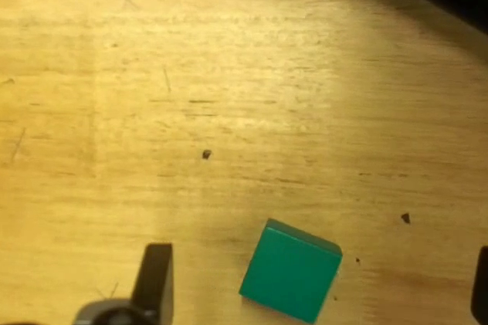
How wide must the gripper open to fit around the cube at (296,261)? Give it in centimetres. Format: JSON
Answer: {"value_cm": 3.3}
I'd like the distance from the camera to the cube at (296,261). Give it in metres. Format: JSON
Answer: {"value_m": 0.224}
